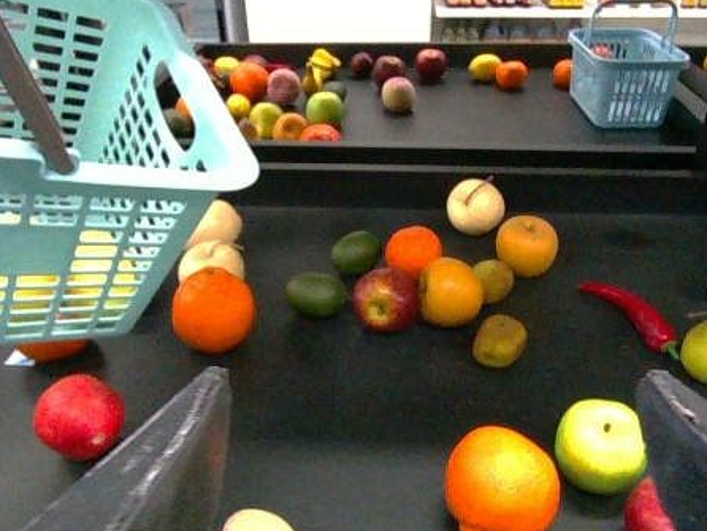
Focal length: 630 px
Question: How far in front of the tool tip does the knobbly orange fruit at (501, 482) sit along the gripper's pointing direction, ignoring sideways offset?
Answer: 26.9 centimetres

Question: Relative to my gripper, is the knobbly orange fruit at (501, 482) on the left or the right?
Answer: right

